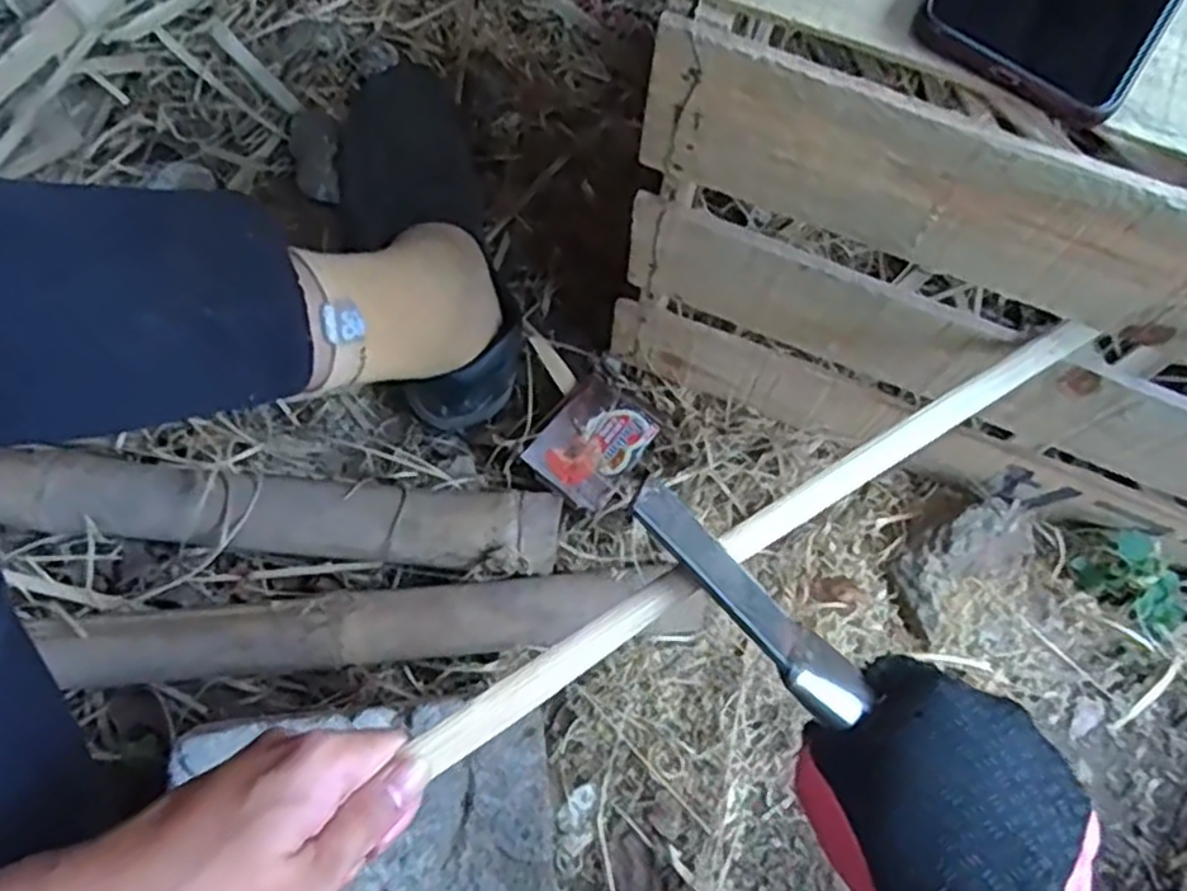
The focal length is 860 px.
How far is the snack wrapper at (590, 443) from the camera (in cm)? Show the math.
Opposite edges: (630, 396), (556, 489)
Physical span ≈ 8.6 cm
Span in the image = √((630 − 556)² + (489 − 396)²) = 119 px
Depth = focal length × physical span / span in the image = 860 × 8.6 / 119 = 62.2 cm
